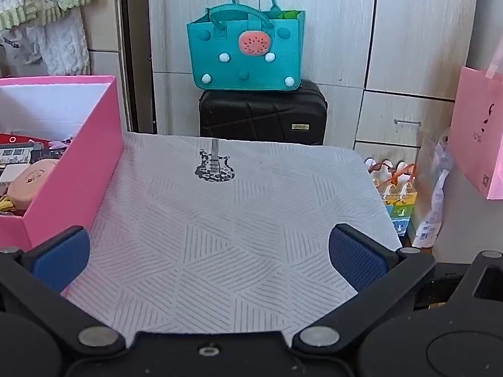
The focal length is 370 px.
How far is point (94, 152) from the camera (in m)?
0.407
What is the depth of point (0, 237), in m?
0.248
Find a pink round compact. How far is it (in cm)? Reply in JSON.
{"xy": [25, 185], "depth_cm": 38.0}
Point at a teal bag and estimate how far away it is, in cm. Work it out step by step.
Location: (240, 47)
Edges: (187, 24), (303, 26)
Apparent span = sqrt((303 - 187)^2 + (26 - 24)^2) = 116 px
True span: about 31.2 cm
Distance from the camera = focal length * true span / apparent span = 370 * 31.2 / 116 = 99.5 cm
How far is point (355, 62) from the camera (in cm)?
112.3
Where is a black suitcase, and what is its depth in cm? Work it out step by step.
Location: (293, 115)
Edges: (199, 105), (327, 113)
Apparent span = sqrt((327 - 199)^2 + (113 - 105)^2) = 128 px
True span: about 36.0 cm
Distance from the camera = focal length * true span / apparent span = 370 * 36.0 / 128 = 104.1 cm
